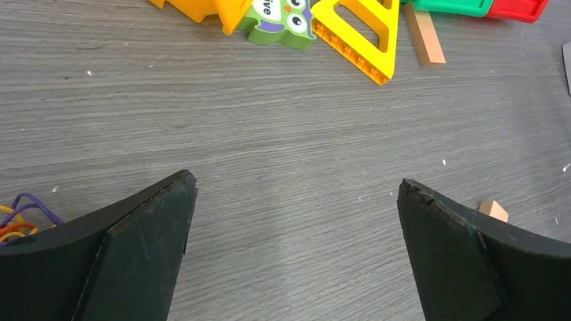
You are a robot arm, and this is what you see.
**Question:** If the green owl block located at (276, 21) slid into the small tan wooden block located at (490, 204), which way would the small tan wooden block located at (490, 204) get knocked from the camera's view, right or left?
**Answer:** right

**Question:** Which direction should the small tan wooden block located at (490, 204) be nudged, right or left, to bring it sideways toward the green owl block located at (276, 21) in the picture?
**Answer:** left

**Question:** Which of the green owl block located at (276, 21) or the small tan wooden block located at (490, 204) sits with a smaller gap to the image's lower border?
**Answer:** the small tan wooden block

